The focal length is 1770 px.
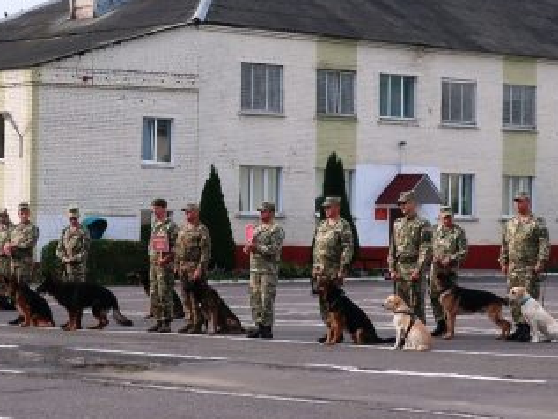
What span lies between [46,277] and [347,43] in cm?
2699

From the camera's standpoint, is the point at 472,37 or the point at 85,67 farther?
the point at 472,37

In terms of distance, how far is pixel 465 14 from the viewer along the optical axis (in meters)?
58.8

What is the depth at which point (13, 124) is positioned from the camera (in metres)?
47.6

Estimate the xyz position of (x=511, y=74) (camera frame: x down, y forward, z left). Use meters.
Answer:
(-4.36, 57.46, -7.53)

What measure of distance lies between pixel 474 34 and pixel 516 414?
43.1m

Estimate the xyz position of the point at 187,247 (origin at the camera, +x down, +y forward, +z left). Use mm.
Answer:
(551, 25806, 1334)

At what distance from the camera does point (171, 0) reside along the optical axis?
53.0 meters

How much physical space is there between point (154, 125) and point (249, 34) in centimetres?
424

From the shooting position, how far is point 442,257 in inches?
942

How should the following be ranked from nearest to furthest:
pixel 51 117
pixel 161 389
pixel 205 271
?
pixel 161 389 → pixel 205 271 → pixel 51 117

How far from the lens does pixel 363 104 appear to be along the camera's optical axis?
54.2 metres

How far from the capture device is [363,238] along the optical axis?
5393 centimetres

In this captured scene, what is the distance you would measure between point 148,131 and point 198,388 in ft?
105

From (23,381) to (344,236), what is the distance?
22.2 feet

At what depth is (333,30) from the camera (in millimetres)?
53027

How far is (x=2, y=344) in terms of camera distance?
2354cm

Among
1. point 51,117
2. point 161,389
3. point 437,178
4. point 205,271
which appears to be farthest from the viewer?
point 437,178

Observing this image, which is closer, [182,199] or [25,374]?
[25,374]

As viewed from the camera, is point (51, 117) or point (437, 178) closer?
point (51, 117)

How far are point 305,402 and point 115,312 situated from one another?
1178 centimetres

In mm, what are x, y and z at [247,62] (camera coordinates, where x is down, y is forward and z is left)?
(-4257, 51256, 918)

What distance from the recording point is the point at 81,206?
47.8 m
